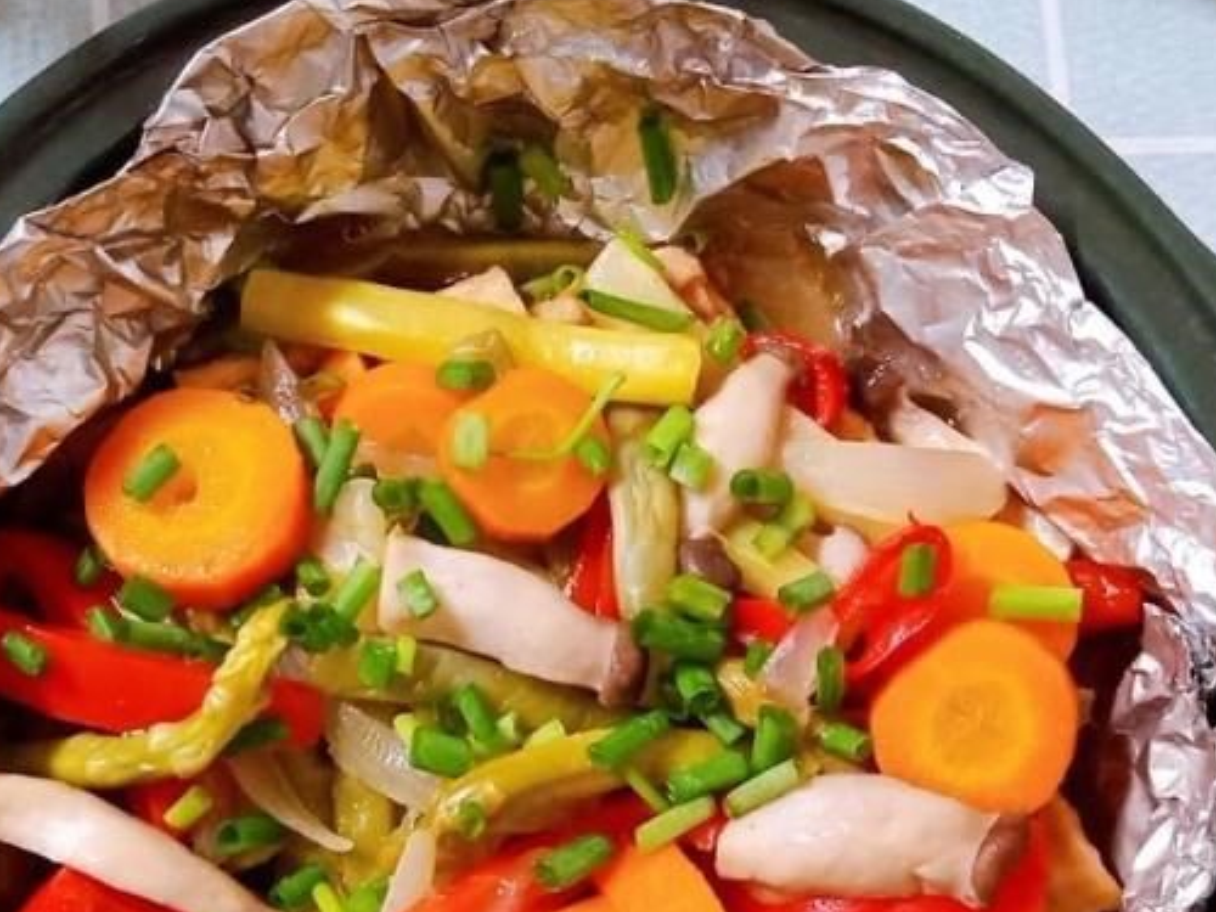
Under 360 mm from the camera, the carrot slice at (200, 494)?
no

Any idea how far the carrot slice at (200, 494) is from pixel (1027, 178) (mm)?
It comes to 121 mm.

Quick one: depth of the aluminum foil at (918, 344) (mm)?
475 mm or so.

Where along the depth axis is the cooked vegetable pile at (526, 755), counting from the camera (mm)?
It's 449 mm away.

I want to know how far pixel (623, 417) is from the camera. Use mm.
470 mm or so.

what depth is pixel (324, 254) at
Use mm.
488 mm.

